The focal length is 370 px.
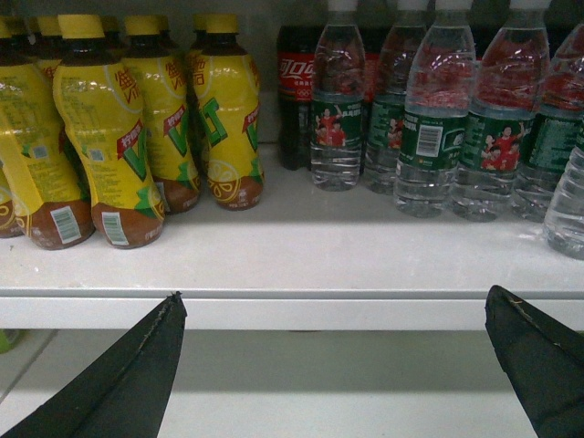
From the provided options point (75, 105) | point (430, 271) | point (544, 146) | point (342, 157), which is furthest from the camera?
point (342, 157)

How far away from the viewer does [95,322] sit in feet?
1.059

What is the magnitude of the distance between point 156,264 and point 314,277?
151 millimetres

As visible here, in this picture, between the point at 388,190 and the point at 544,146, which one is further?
the point at 388,190

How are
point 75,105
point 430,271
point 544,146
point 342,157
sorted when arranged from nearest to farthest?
point 75,105, point 430,271, point 544,146, point 342,157

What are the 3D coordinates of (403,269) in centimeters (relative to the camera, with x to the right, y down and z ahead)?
(9.7, 3.9, 34.6)

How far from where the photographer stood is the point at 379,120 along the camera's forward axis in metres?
0.440

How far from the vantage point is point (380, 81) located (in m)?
0.425

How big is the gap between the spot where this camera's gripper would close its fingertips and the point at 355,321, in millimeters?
233

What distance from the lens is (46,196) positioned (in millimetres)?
342

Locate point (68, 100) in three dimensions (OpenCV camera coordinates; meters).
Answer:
(-0.183, -0.101, 0.291)

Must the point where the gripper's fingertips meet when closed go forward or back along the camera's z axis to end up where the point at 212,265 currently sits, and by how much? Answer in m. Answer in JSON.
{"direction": "forward", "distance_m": 0.251}

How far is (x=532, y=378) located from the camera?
85 millimetres

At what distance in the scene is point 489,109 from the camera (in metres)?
0.359

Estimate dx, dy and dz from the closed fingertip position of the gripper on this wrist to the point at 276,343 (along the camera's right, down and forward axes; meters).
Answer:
(-0.047, 0.165, 0.495)

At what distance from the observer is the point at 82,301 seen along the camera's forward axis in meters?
0.316

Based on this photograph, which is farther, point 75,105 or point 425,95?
point 425,95

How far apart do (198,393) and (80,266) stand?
269mm

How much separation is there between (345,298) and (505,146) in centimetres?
22.5

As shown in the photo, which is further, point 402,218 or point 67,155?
point 402,218

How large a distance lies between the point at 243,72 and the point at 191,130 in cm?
9.7

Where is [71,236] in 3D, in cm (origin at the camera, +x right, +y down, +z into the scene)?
(-22.9, 0.9, 36.8)

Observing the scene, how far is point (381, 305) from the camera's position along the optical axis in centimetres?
31.7

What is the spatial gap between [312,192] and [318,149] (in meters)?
0.057

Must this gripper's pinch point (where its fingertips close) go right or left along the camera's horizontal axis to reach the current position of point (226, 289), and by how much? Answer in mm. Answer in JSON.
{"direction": "left", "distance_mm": 72}

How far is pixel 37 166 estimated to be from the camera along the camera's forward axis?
328 mm

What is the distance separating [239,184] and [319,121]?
0.125 metres
